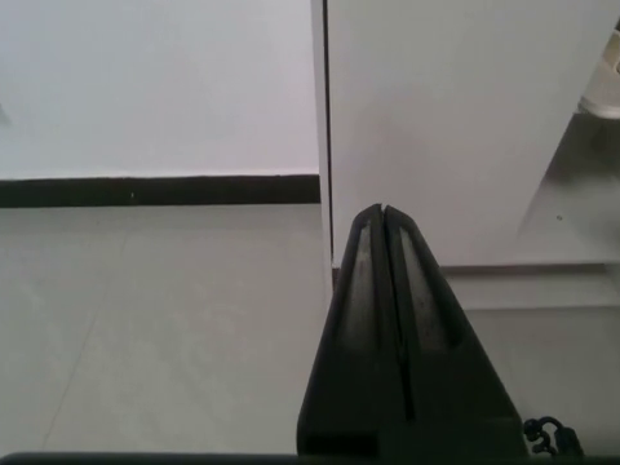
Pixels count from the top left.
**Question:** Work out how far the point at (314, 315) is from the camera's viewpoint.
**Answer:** 0.740 m

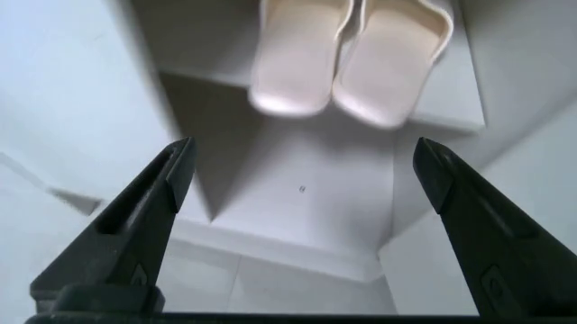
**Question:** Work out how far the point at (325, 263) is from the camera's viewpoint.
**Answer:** 0.548 m

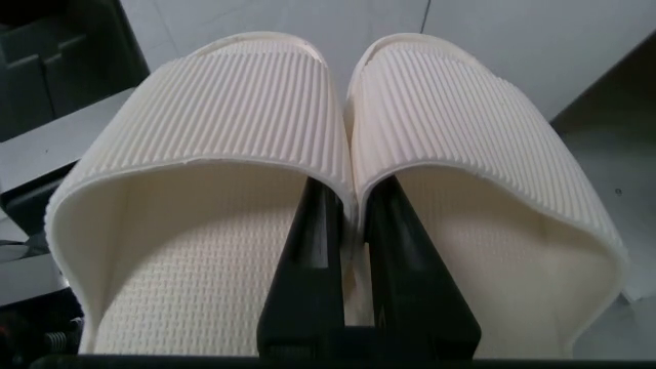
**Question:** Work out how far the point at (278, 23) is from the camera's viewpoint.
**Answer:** 0.830 m

